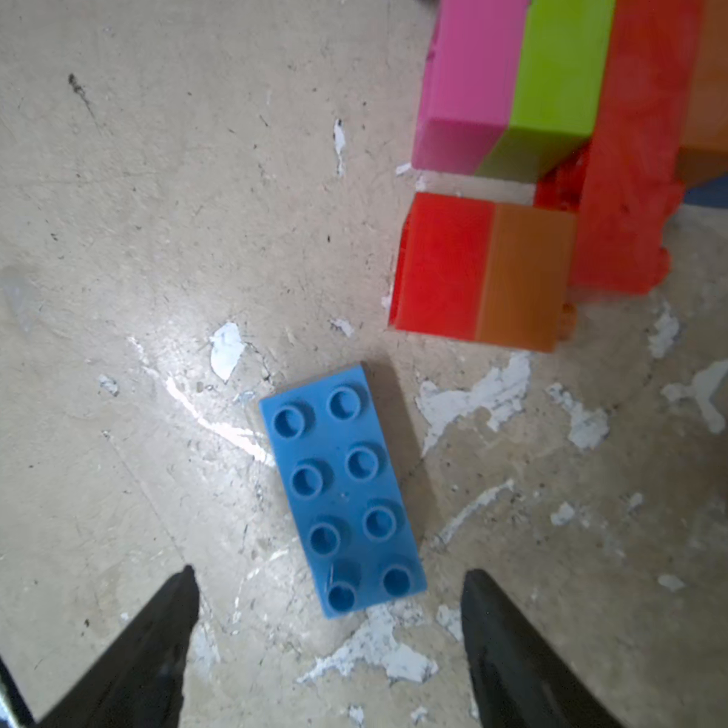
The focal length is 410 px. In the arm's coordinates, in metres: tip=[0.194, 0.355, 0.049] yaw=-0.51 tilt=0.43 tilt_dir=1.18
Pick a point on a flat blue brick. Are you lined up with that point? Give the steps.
Flat blue brick: at (341, 492)
Going straight down, the gripper lands at: (331, 553)
Offset right in the picture ≈ 0.002 m
Offset up in the picture ≈ 0.016 m
Picture right, in the arm's axes = (cos(yaw), sin(yaw)) = (cos(-0.51), sin(-0.51)) = (0.873, -0.488)
Picture up, in the arm's axes = (-sin(yaw), cos(yaw)) = (0.488, 0.873)
Move = offset right * picture right + offset up * picture up = 0.002 * (0.873, -0.488) + 0.016 * (0.488, 0.873) = (0.010, 0.013) m
Goal = tip + move = (0.194, 0.355) + (0.010, 0.013) = (0.204, 0.368) m
Length of the move = sqrt(0.010^2 + 0.013^2) = 0.016 m
Lined up (within 0.02 m)? 0.016 < 0.02, so yes
